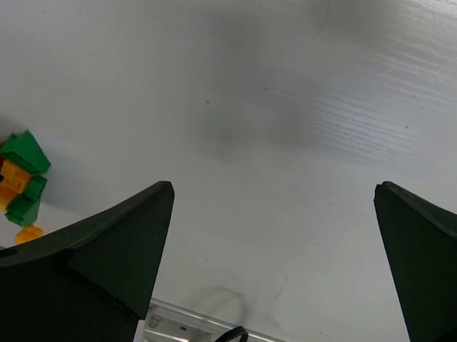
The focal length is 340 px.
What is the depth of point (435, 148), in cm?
21.6
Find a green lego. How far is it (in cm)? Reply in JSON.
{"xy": [20, 148], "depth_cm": 25.5}
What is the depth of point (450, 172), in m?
0.22
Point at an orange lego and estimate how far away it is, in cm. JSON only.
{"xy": [16, 178], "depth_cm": 26.8}
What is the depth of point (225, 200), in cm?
26.5
